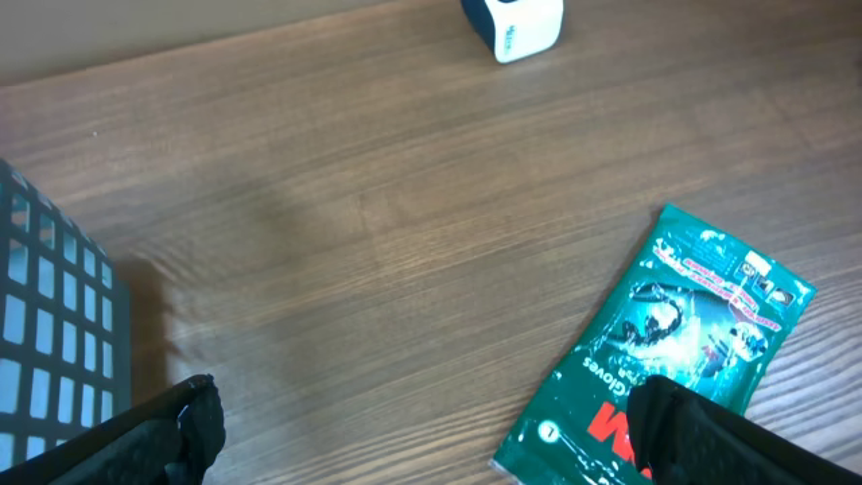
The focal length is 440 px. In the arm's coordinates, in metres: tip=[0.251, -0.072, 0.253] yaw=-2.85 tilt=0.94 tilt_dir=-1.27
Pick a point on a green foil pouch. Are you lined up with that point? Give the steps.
Green foil pouch: pixel (692, 324)
Spot straight below the gripper: (432, 449)
Gap right in the picture ≈ 0.219 m
Gap up in the picture ≈ 0.095 m
Picture right, in the arm's axes = (cos(yaw), sin(yaw)) = (cos(-2.85), sin(-2.85)) = (-0.958, -0.287)
Picture up, in the arm's axes = (-sin(yaw), cos(yaw)) = (0.287, -0.958)
Move = gap right * picture right + gap up * picture up = 0.219 * (-0.958, -0.287) + 0.095 * (0.287, -0.958) = (-0.183, -0.154) m
New position = tip + move = (0.251, -0.072) + (-0.183, -0.154) = (0.068, -0.226) m
Length of the move = sqrt((-0.183)^2 + (-0.154)^2) = 0.239 m
Lined up (within 0.02 m)? 0.239 >= 0.02, so no
